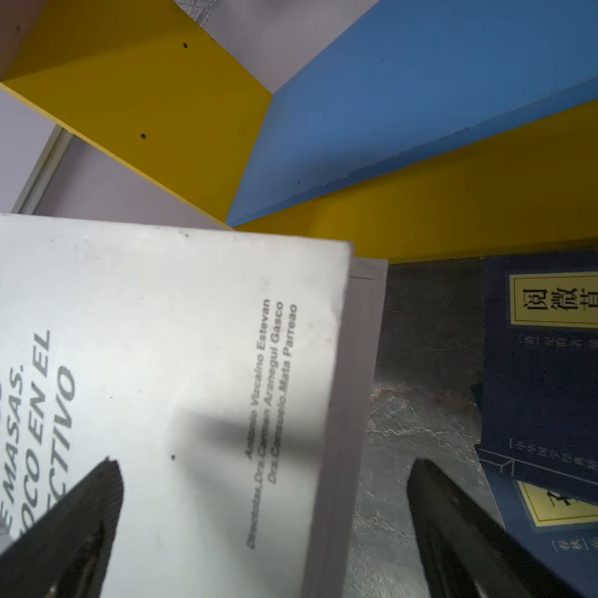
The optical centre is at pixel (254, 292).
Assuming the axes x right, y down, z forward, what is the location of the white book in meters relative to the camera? (-0.036, 0.017, 0.116)
